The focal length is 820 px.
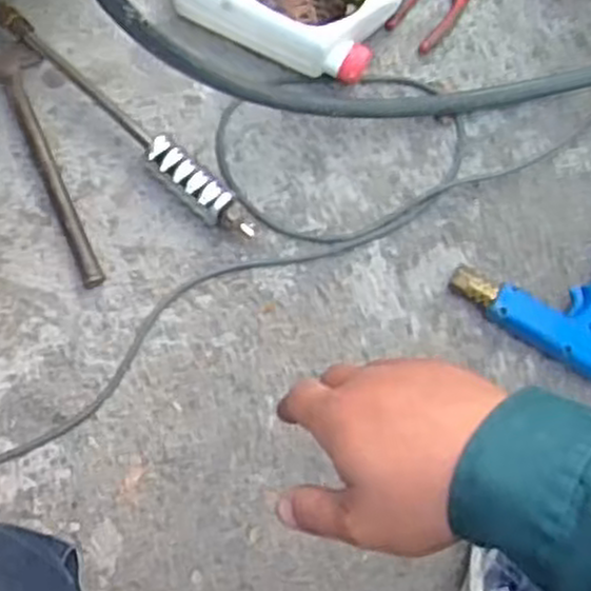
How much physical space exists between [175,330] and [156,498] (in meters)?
0.157

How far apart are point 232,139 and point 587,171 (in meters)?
0.392

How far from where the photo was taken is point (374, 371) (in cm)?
44.1

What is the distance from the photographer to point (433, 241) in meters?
0.879

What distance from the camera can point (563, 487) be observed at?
347 millimetres

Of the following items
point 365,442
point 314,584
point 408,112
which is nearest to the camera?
point 365,442

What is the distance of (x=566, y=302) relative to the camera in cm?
86.0

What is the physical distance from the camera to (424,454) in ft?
1.260

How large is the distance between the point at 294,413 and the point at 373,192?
469 mm

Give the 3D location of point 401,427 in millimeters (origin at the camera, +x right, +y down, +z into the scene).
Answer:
(48, 58, 395)

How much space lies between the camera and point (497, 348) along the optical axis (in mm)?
857

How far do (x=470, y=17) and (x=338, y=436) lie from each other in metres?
0.686

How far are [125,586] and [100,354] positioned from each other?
0.685 feet

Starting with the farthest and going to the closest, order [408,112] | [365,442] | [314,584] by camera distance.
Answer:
[408,112] > [314,584] > [365,442]

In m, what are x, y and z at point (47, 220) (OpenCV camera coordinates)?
(-0.261, -0.080, 0.853)

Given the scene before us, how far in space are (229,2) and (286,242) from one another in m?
0.260

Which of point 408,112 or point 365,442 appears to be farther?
point 408,112

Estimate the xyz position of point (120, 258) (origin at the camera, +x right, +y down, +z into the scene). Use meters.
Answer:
(-0.182, -0.040, 0.848)

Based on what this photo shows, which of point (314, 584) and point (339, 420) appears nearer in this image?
point (339, 420)

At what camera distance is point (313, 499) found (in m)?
0.432

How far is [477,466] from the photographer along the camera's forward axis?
0.364 meters

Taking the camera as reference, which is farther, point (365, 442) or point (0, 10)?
point (0, 10)

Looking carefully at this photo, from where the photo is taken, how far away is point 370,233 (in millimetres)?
873
